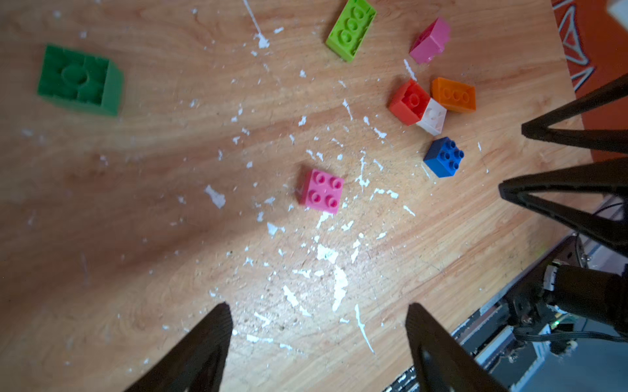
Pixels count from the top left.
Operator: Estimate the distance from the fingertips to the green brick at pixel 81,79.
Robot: Roughly 20.0 centimetres.
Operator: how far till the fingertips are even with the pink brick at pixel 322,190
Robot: Roughly 11.1 centimetres.
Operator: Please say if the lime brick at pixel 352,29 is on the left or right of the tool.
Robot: Right.
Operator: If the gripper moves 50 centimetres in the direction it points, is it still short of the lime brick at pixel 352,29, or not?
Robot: No.
